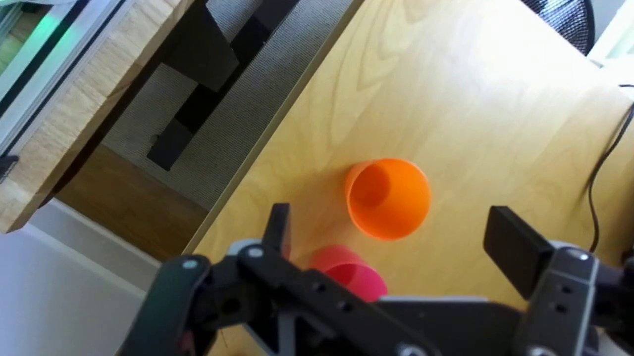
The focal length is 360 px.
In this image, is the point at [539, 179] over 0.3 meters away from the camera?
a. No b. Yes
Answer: b
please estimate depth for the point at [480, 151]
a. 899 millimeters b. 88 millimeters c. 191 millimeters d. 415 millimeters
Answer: d
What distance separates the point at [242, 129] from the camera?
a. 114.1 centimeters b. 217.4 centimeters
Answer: a
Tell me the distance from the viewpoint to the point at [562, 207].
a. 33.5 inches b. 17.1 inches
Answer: b
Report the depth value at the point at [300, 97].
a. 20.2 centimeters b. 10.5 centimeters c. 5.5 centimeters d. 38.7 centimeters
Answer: d
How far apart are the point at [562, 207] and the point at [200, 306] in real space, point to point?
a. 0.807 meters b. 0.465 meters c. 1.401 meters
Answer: b
